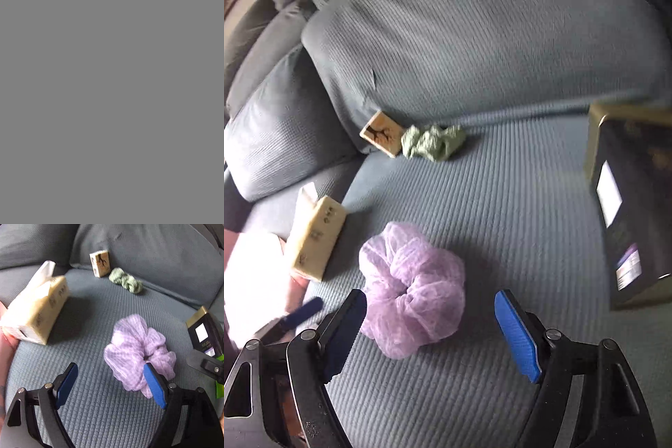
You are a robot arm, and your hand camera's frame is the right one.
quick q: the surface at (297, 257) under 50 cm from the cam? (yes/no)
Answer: Yes
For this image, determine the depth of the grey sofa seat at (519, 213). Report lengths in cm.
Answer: 19.7 cm
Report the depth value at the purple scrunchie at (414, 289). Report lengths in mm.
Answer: 147 mm
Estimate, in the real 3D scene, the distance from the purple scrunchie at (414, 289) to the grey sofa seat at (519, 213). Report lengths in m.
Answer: 0.120 m
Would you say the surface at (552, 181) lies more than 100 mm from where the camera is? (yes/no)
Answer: Yes
